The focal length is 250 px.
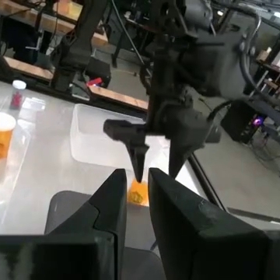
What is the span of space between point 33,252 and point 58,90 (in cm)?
67.3

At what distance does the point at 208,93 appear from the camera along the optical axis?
0.984 feet

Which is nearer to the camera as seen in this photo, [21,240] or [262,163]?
[21,240]

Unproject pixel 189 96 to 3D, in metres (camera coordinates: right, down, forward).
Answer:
(0.064, -0.057, 0.344)

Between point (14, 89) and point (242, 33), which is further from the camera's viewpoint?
point (14, 89)

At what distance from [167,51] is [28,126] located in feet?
1.09

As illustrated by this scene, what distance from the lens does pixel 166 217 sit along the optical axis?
8.8 cm

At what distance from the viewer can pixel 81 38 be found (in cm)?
58.0

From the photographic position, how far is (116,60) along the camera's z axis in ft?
13.81

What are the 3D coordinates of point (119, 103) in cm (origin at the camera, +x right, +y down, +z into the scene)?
(-6.2, -11.0, 77.1)

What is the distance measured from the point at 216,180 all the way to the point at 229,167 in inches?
15.64

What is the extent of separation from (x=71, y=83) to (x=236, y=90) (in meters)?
0.49

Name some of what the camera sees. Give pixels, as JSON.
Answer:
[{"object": "small orange medicine bottle", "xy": [138, 194]}, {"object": "clear bin", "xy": [96, 136]}]

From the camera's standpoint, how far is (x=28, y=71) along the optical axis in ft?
2.25

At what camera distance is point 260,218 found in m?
2.18

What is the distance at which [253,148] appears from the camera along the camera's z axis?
3455 millimetres

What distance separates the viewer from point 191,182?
585 mm

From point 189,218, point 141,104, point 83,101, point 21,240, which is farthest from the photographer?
point 141,104
